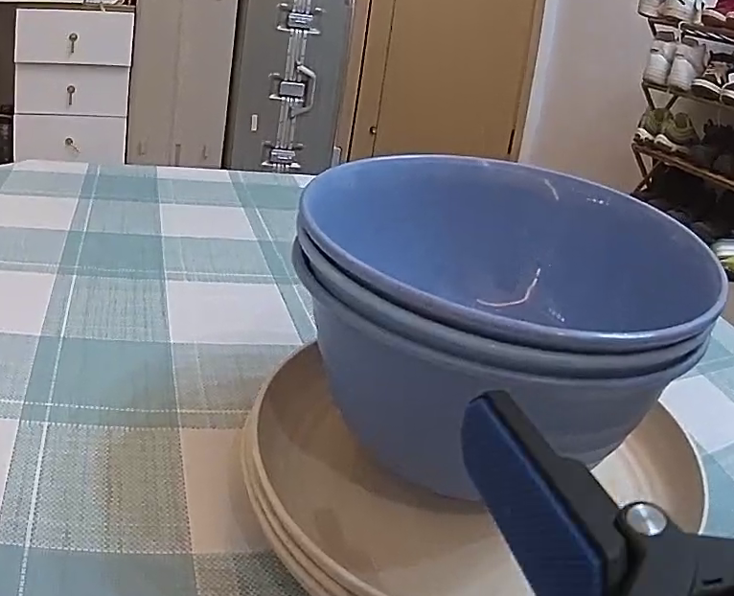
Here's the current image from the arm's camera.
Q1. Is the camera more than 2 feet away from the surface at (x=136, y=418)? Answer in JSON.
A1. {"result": false}

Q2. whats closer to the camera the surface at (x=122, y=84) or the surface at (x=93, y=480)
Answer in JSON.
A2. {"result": "surface at (x=93, y=480)"}

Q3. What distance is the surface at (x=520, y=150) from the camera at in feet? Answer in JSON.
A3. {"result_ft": 13.2}

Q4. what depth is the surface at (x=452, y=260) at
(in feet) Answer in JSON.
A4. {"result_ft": 1.2}

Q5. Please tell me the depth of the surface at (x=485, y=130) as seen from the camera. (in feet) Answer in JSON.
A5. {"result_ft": 12.6}

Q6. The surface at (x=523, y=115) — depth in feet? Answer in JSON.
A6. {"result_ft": 12.8}

